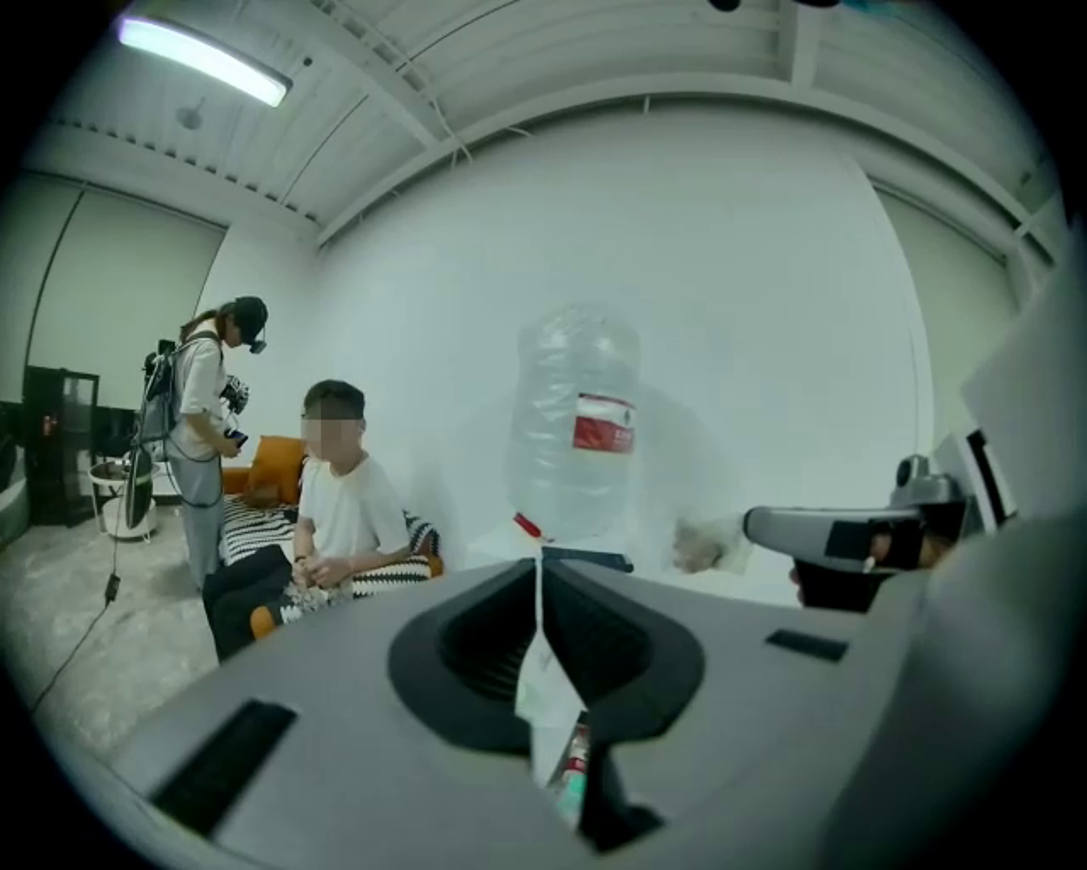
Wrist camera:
length estimate for the large bottle: 447 mm.
the large bottle real width: 236 mm.
the large bottle distance from lens: 446 mm.
